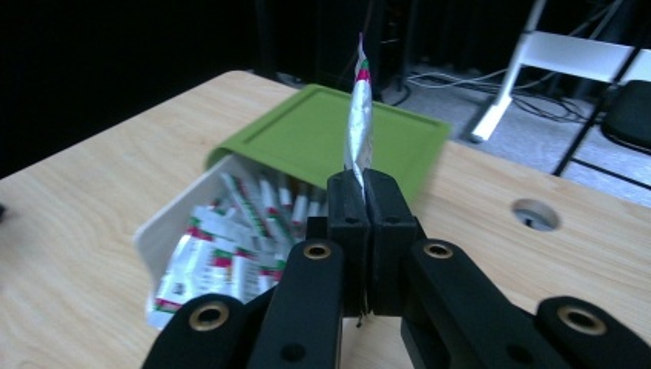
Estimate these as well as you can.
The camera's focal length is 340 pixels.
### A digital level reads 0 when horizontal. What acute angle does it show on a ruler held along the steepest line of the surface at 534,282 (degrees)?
0°

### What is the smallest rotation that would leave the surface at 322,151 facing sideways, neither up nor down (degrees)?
89°

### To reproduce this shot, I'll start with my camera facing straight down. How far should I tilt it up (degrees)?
48°

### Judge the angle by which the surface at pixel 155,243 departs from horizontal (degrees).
80°

